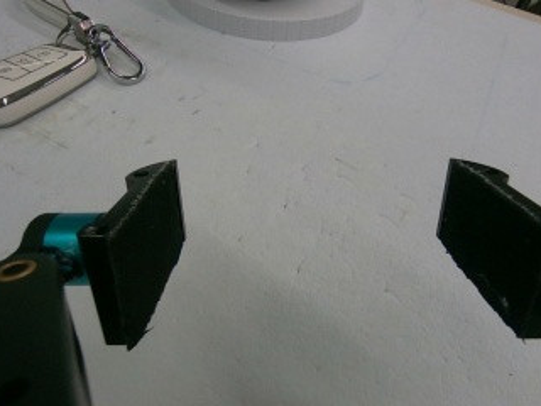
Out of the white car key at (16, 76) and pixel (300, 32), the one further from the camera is pixel (300, 32).
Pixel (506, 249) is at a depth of 3 in.
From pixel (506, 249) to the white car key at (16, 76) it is 9 in.
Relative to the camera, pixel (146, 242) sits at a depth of 3 in.
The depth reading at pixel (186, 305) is 6 in.
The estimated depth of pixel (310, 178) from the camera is 7 in.
